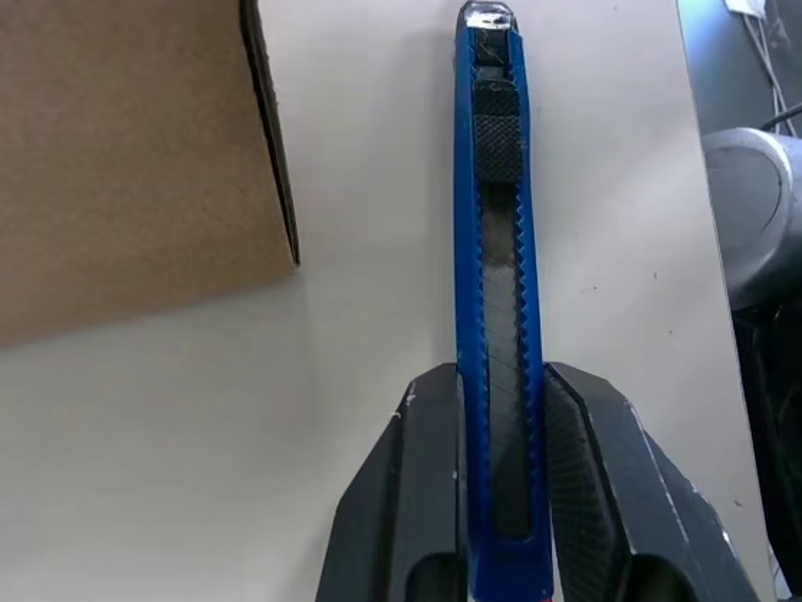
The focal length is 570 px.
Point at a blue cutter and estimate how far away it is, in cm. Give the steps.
Location: (495, 273)
Endpoints: (456, 313), (538, 309)
Size in the image = √((538 − 456)² + (313 − 309)²) = 82 px
Physical size ≈ 1.5 cm
Distance from the camera = focal length × physical size / size in the image = 570 × 1.5 / 82 = 10.4 cm
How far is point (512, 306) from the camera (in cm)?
10.1
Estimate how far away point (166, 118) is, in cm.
6.1
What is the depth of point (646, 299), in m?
0.12
